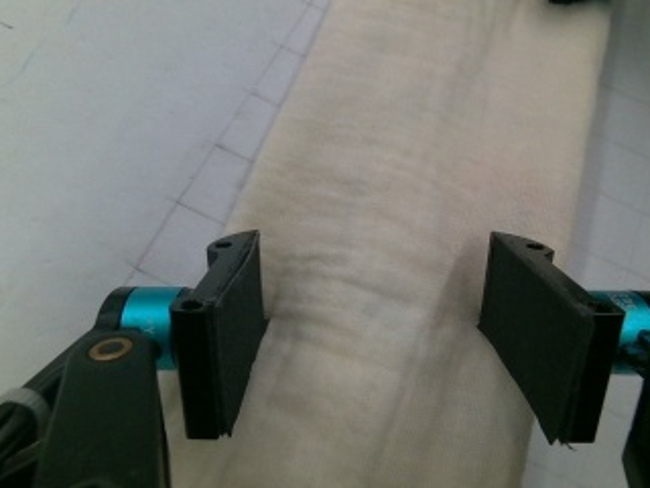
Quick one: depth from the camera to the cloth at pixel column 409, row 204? approximately 12.2 cm
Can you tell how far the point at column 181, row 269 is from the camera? approximately 11.1 cm
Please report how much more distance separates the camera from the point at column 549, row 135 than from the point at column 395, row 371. approximately 2.7 cm
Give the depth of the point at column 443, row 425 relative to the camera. approximately 10.5 cm
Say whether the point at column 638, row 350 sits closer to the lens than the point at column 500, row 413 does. yes
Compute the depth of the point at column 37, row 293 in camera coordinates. approximately 10.5 cm
